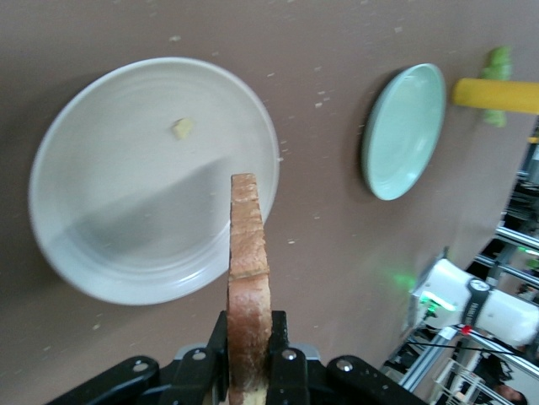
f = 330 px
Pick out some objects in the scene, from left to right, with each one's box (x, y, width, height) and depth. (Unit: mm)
- white plate: [29, 57, 250, 248]; 247 mm
- pale yellow food piece: [173, 118, 22, 22]; 260 mm
- white plate: [362, 63, 84, 137]; 499 mm
- yellow cylinder: [452, 78, 87, 37]; 518 mm

